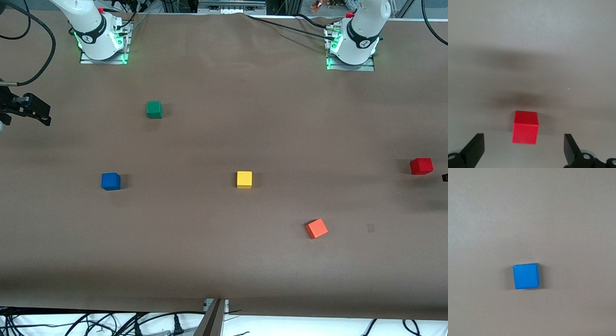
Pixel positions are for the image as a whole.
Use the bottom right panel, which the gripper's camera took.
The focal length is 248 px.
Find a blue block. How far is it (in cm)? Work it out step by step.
Position in the image: (525, 275)
Opposite edges: (525, 263), (527, 289)
Size in the image = √((527 − 525)² + (289 − 263)²) = 26 px
Real size ≈ 5.3 cm
Depth = focal length × real size / size in the image = 248 × 5.3 / 26 = 50.6 cm
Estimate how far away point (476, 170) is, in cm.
53.0
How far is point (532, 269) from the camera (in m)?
0.52
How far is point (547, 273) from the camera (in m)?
0.56
